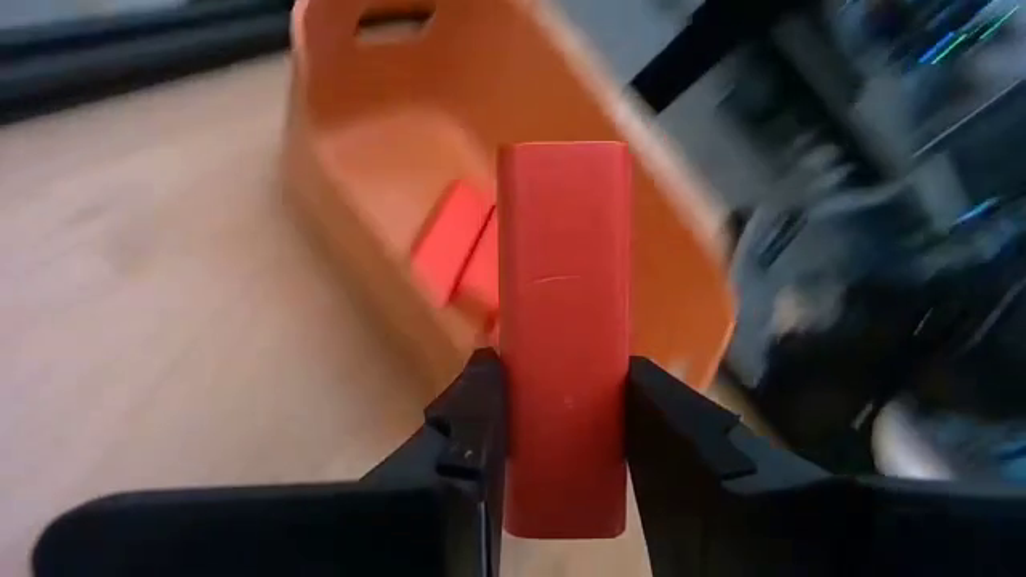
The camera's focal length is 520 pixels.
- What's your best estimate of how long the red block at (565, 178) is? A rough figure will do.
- 7 cm
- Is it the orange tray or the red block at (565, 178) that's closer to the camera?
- the red block
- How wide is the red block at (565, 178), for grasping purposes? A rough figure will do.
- 2 cm
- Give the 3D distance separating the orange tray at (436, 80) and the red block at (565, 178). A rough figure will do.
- 23 cm
